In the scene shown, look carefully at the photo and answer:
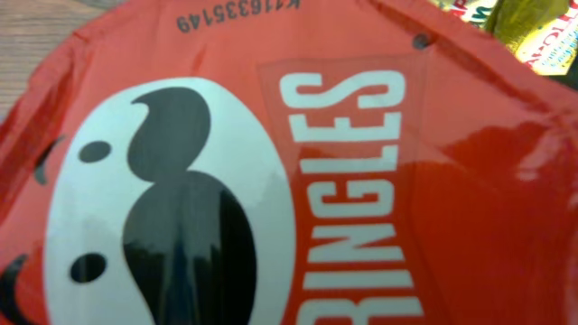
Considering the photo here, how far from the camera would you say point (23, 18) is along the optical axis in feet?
0.480

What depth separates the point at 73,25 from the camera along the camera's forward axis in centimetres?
15.0

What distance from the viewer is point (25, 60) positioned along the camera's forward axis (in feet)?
0.518
